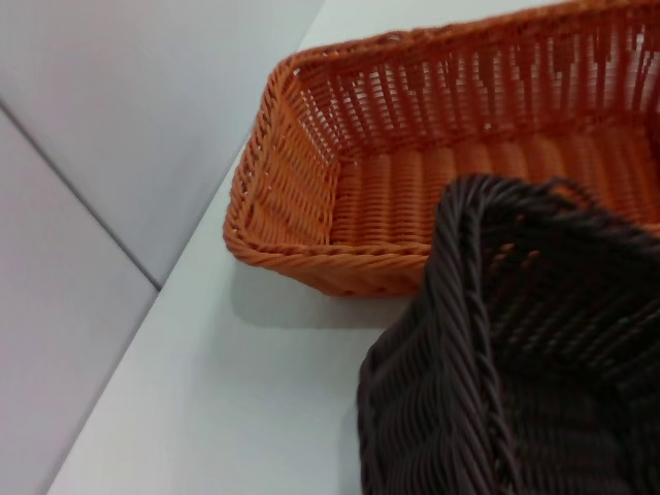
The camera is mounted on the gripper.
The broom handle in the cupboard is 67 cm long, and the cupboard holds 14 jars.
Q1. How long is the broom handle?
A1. 67 cm

Q2. Let me know the depth of the spot at (261, 395). Report lengths in centimetres. A rough figure will do.
A2. 41

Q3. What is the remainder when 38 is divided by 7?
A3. The remainder is 3, because 7 times 5 is 35.

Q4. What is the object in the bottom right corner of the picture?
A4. It is a dark brown or black woven basket.

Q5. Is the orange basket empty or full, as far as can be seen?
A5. Empty

Q6. Calculate the distance from the orange basket at (414, 187) to the spot at (261, 395). Report lengths in centimetres. A rough figure will do.
A6. 19

Q7. How far from the camera would you say the orange basket at (414, 187) is in centimetres? A rough figure will do.
A7. 48

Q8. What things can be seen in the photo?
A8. Two woven baskets, a white surface, pale panels

Q9. how much farther is the spot at (369, 124) compared to the spot at (657, 30)
Report lengths in centimetres. A rough figure will do.
A9. 9

